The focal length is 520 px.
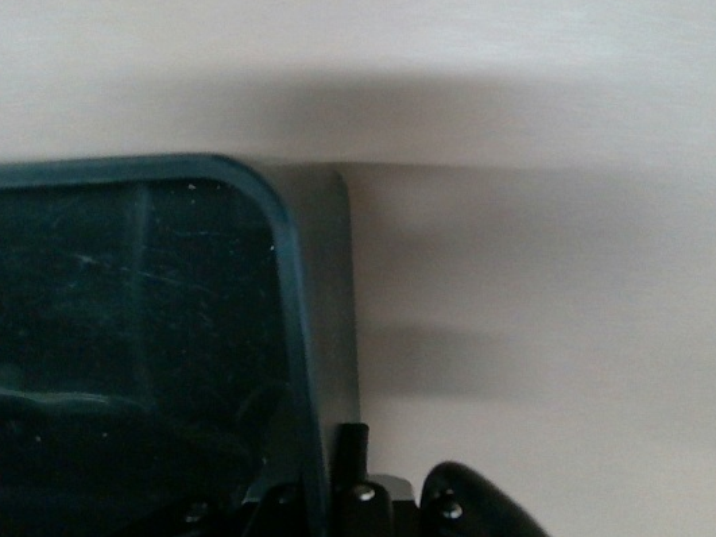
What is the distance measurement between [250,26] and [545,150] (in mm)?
105

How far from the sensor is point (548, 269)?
180 mm

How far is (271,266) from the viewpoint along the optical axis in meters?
0.19

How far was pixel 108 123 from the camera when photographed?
192mm

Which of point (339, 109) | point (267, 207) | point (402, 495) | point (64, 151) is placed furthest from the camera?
point (64, 151)

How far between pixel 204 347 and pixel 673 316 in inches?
6.67

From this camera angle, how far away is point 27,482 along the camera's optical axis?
228 mm

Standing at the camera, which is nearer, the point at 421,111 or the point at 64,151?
the point at 421,111

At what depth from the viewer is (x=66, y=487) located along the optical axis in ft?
0.74

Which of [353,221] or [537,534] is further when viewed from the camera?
[353,221]

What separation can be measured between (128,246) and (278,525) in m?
0.12

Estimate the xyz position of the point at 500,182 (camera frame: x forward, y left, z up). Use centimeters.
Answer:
(17.4, -4.8, 2.9)

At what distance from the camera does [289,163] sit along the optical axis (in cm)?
18.5

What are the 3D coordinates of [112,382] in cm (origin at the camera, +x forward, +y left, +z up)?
(20.9, 9.7, -4.5)

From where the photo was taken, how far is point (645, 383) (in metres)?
0.19

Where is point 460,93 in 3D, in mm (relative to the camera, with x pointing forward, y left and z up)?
(167, -33, 56)

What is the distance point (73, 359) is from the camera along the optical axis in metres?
0.21

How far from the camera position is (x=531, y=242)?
178 millimetres

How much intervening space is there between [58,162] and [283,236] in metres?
0.14

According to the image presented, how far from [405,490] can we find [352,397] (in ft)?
0.12

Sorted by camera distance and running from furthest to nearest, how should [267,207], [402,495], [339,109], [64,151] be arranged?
[64,151], [339,109], [402,495], [267,207]

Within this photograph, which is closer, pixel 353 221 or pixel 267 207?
pixel 267 207
